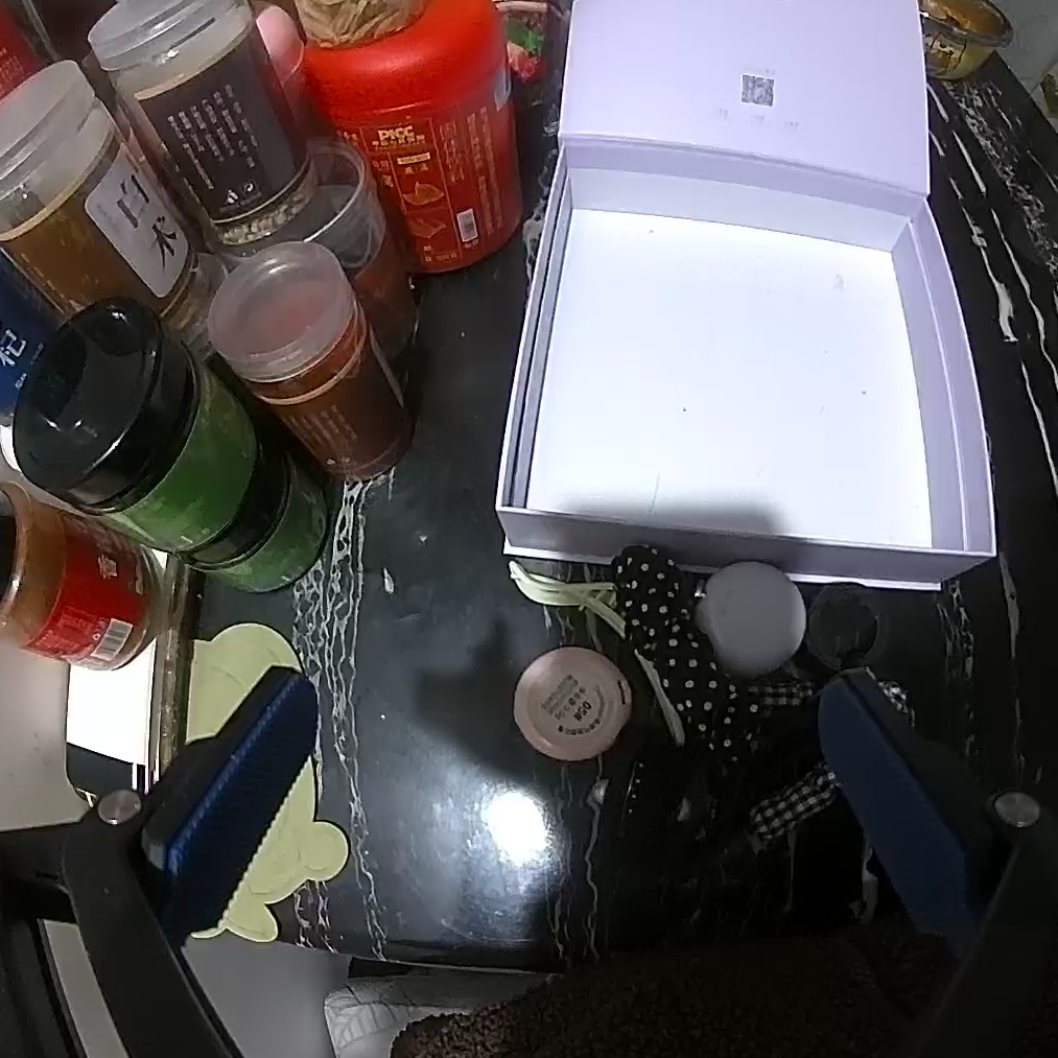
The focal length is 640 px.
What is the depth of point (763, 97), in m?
0.298
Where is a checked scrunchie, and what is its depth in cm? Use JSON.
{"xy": [784, 808], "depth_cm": 25.0}
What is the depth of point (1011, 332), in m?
0.360
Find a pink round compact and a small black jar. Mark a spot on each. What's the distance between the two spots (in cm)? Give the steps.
Pink round compact: at (572, 704), depth ≈ 27.5 cm
Small black jar: at (842, 626), depth ≈ 28.9 cm
Gap across the image ≈ 13.5 cm
Depth gap = 28.9 - 27.5 = 1.4 cm
Straight-line distance = √(gap across the image² + depth gap²) = √(13.5² + 1.4²) = 13.6 cm
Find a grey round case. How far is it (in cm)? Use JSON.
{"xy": [753, 615], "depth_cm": 26.5}
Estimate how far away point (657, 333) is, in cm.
35.6
